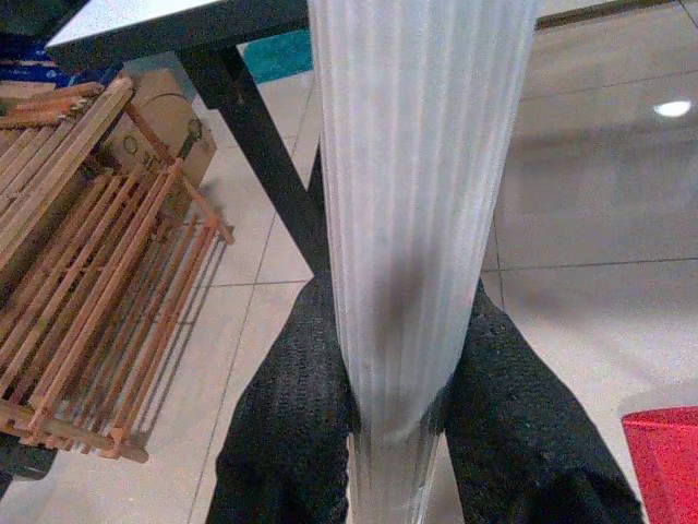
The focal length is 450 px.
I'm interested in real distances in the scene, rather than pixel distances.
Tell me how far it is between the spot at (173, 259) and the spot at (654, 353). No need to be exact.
103cm
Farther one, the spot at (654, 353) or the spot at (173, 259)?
the spot at (173, 259)
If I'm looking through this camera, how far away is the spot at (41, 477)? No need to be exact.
91cm
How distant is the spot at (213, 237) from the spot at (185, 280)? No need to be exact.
13cm
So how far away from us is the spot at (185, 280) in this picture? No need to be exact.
102cm
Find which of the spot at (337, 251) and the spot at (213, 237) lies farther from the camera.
the spot at (213, 237)
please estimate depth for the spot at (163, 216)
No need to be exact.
115cm
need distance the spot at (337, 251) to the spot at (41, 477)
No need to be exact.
116cm
